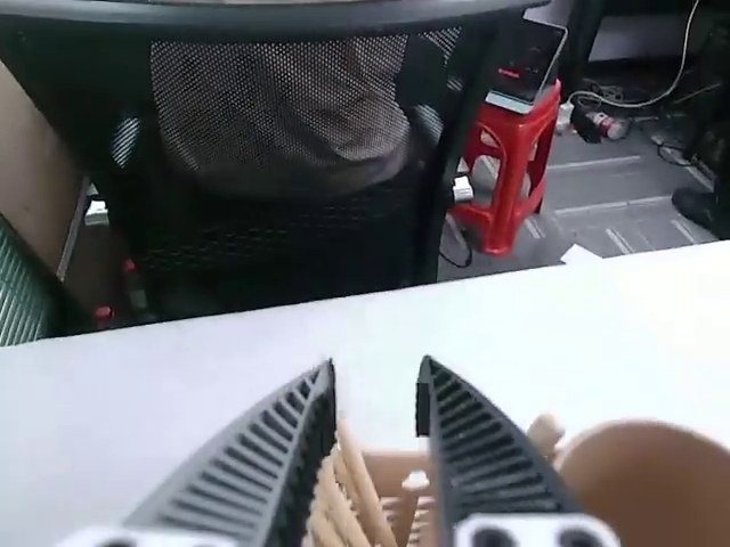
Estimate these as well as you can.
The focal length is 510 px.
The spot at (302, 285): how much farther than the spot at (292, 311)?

29.3 centimeters

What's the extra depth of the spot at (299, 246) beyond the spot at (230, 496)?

62.0 centimeters

